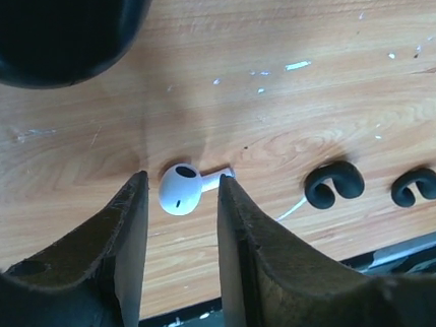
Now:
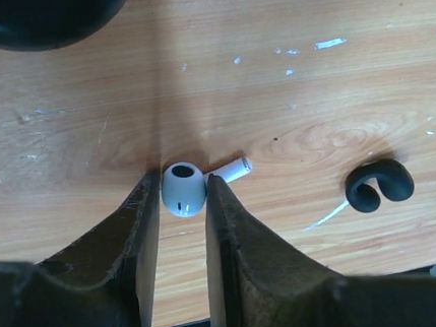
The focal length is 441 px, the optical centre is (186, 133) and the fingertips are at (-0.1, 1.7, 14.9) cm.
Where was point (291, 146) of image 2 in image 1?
[259, 153]
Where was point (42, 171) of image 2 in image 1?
[31, 184]
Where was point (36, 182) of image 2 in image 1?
[24, 194]
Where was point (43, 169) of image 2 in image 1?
[32, 182]
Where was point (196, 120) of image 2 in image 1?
[178, 133]
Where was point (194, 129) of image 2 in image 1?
[176, 141]
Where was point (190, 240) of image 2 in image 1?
[163, 239]
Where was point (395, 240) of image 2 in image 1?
[345, 230]
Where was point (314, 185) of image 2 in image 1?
[277, 186]
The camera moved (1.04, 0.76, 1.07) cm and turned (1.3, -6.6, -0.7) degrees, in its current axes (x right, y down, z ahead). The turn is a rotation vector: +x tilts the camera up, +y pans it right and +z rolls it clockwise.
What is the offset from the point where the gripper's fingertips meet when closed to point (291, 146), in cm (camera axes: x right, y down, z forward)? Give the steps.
In image 1: (259, 153)
Lens distortion: small
With the camera's turn undone = (259, 153) rotated by (-1.3, 6.6, 0.7) degrees = (312, 165)
Shift in x = 312 − 291 = 21 px
Pixels from centre = 312 − 186 = 126 px
Depth = (focal length × move right − pixels from centre × move ahead) / shift = (441 × 1.04 − 126 × 1.07) / 21 = (458.64 − 134.82) / 21 = 323.82 / 21 = 15.4 cm
Right of the camera = (x − centre x) × depth / focal length = (291 − 186) × 15.4 / 441 = 3.7 cm
Down from the camera = (y − centre y) × depth / focal length = (146 − 133) × 15.4 / 441 = 0.5 cm
Offset = (right, down, depth) − fingertips = (3.7, 0.5, 15.4) − (-0.1, 1.7, 14.9) = (3.8, -1.2, 0.5) cm
Would closing now pinch that exact spot? maybe
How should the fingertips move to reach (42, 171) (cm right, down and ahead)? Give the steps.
In image 1: (31, 184)
Lens distortion: small
With the camera's turn undone = (31, 184) rotated by (-1.3, 6.6, 0.7) degrees = (85, 191)
Shift in x = 85 − 42 = 43 px
Pixels from centre = 85 − 186 = -101 px
Depth = (focal length × move right − pixels from centre × move ahead) / shift = (441 × 1.04 − (-101) × 1.07) / 43 = (458.64 − (-108.07)) / 43 = 566.71 / 43 = 13.2 cm
Right of the camera = (x − centre x) × depth / focal length = (42 − 186) × 13.2 / 441 = -4.3 cm
Down from the camera = (y − centre y) × depth / focal length = (171 − 133) × 13.2 / 441 = 1.1 cm
Offset = (right, down, depth) − fingertips = (-4.3, 1.1, 13.2) − (-0.1, 1.7, 14.9) = (-4.2, -0.6, -1.7) cm
Would closing now pinch that exact spot? maybe
